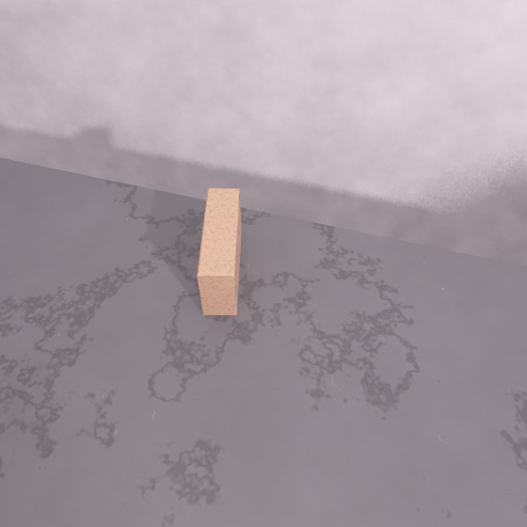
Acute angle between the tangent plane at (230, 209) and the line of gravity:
90 deg
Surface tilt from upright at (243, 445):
90 deg
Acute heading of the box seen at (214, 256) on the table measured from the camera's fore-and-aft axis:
0 deg
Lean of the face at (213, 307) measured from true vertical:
0 deg
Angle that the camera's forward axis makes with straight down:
40 deg
